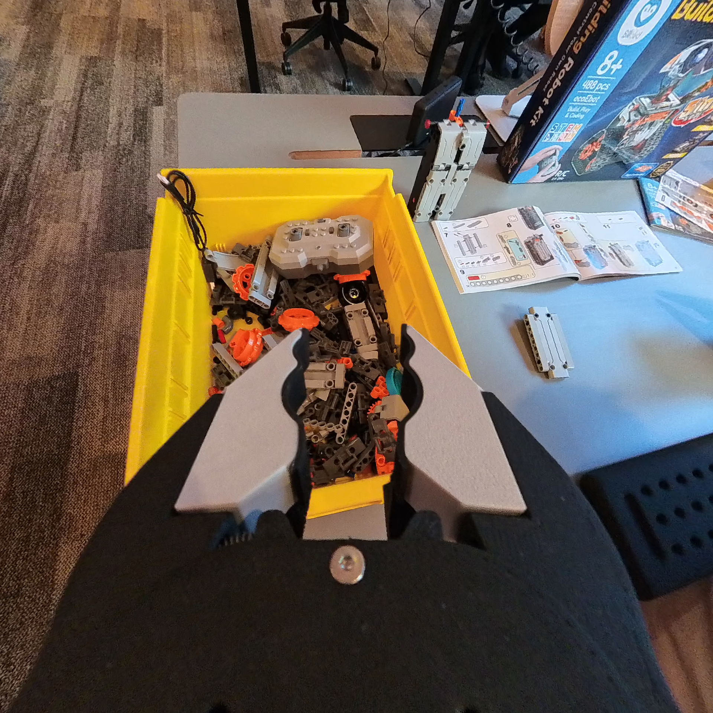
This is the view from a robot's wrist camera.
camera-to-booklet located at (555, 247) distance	40.5 centimetres
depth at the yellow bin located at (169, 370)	21.1 centimetres
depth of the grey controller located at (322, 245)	29.0 centimetres
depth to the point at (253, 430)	8.0 centimetres
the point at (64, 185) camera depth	128.5 centimetres
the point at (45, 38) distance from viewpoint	172.6 centimetres
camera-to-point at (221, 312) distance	31.9 centimetres
